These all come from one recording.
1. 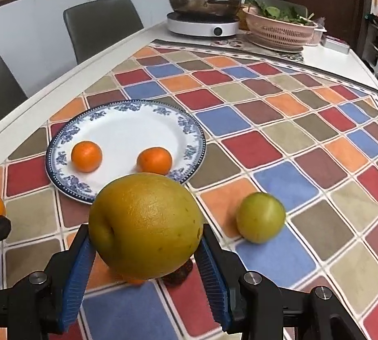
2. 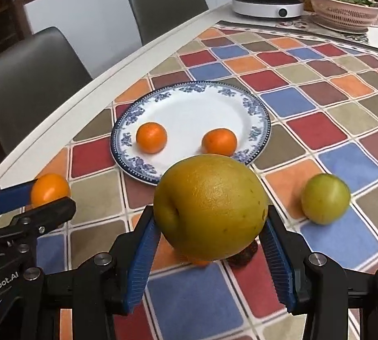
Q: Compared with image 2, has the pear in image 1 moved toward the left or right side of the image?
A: left
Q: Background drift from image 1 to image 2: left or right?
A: right
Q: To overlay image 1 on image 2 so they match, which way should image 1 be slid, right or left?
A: right
